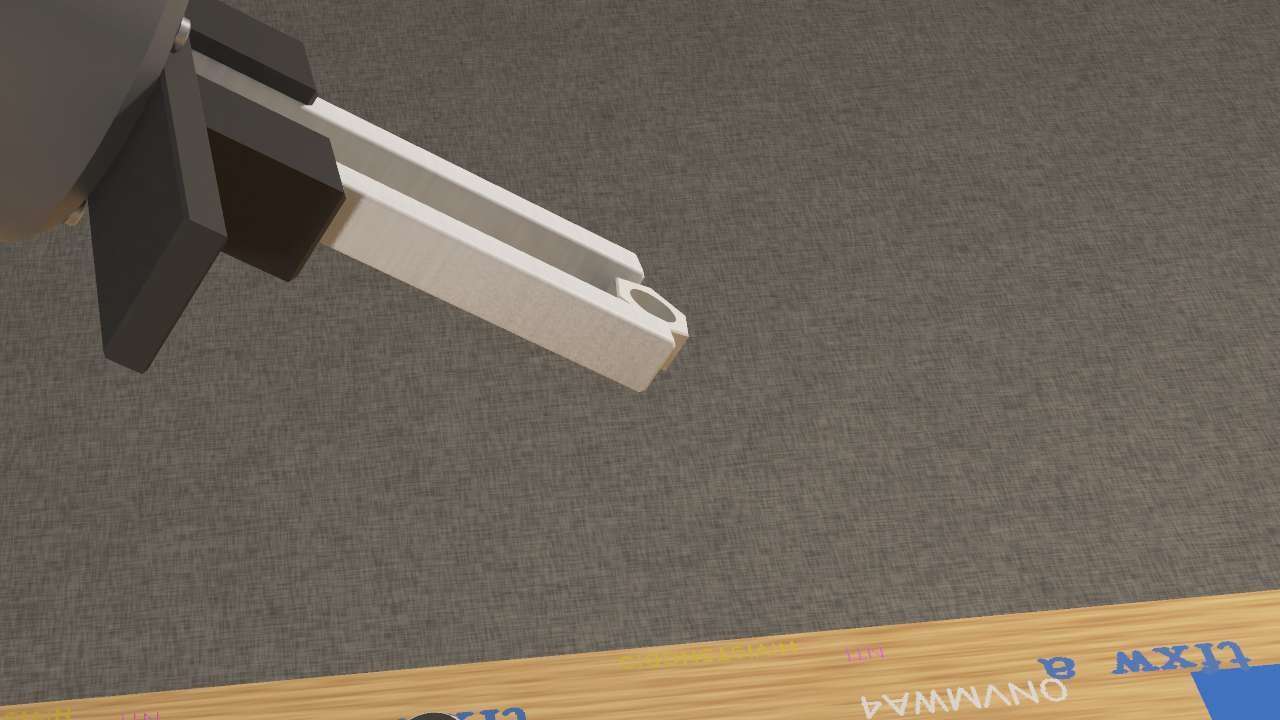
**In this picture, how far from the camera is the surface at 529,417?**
2.18 metres

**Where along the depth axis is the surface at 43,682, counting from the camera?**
1.92 metres

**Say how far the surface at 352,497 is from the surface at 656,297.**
1.66 metres

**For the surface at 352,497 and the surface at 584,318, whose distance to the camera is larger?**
the surface at 352,497

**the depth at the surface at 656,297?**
0.45 metres

